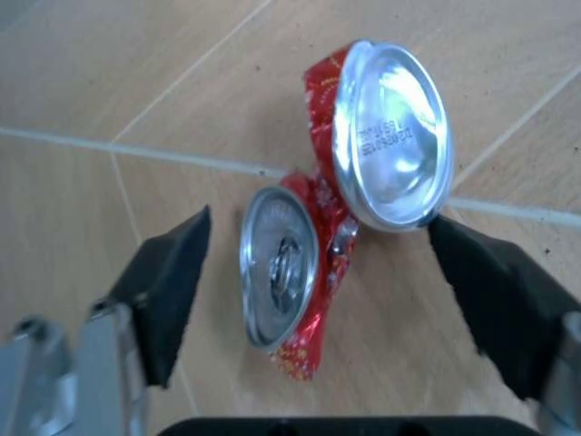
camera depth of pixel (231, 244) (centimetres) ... 14.9
